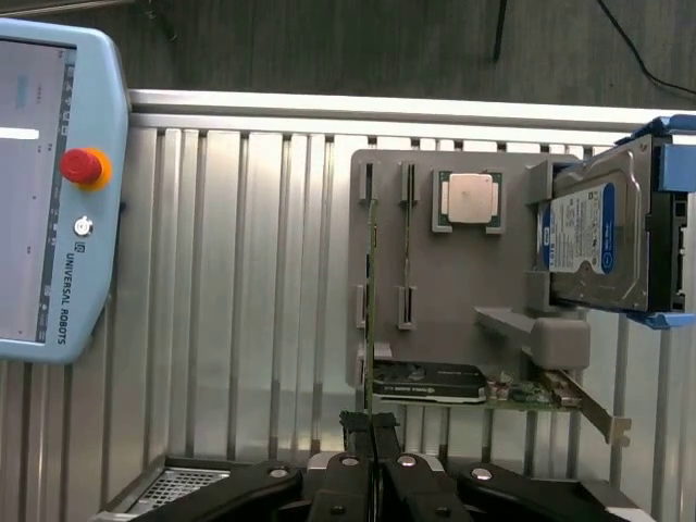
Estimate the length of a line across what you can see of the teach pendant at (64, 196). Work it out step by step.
Actual size ≈ 29.2 cm
Opposite edges: (64, 26), (64, 361)
Apparent size = 361 − 26 = 335 px
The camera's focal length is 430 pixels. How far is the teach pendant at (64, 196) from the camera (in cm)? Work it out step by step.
Depth = focal length × actual size / apparent size = 430 × 29.2 / 335 = 37.5 cm
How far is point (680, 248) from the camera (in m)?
0.239
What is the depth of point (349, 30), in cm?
123.4
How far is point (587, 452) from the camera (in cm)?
39.2
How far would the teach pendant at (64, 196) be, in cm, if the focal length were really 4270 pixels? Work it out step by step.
Depth = focal length × actual size / apparent size = 4270 × 29.2 / 335 = 372.2 cm
